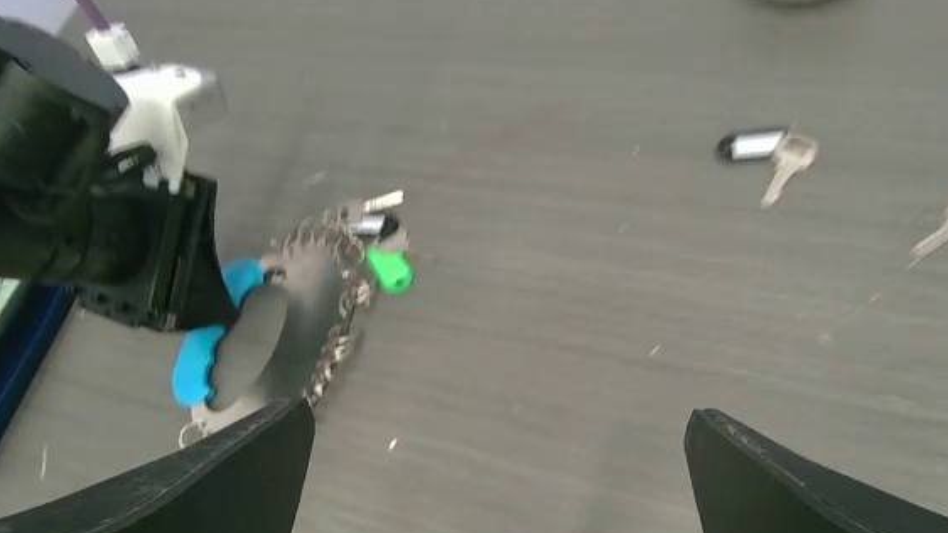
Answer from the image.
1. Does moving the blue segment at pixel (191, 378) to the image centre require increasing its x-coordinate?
yes
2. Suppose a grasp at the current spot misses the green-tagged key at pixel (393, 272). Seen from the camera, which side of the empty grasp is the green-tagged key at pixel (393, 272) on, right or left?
left
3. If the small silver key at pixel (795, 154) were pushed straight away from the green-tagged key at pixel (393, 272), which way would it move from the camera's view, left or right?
right
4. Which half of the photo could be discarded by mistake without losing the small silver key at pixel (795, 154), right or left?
left
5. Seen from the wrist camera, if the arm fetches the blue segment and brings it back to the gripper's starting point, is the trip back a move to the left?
no
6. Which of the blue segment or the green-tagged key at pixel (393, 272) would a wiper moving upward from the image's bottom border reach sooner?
the blue segment
